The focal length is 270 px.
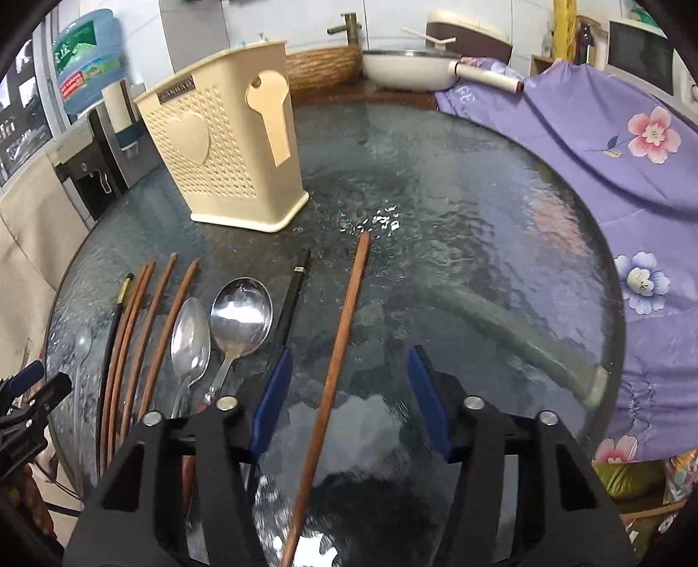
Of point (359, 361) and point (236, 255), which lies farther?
point (236, 255)

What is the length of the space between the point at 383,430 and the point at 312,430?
37 mm

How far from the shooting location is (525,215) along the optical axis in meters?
0.218

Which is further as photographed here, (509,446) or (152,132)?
(152,132)

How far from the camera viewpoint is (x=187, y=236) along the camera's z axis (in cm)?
24.6

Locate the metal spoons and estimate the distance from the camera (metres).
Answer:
(240, 314), 0.149 metres

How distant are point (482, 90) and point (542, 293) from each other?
2.011 ft

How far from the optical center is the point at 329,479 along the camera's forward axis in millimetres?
106

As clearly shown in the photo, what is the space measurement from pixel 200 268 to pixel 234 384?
118mm

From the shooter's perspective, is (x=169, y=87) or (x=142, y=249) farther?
(x=142, y=249)

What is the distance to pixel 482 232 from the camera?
205 millimetres

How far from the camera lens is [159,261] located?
226 mm

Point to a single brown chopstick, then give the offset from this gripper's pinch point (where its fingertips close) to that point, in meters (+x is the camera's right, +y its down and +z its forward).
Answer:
(340,344), offset (-0.006, -0.001, 0.021)

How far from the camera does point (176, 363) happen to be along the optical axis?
143 mm

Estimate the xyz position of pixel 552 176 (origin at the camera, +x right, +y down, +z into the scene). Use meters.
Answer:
(0.279, -0.144, 0.270)

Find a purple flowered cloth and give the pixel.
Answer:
(611, 165)

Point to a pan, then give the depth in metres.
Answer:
(410, 65), 0.490 metres

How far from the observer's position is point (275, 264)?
7.93 inches

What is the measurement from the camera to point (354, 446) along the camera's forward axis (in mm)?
117

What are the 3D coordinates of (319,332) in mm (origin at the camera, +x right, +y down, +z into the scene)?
(-18, 31, 161)

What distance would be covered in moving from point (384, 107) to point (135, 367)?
0.587 metres
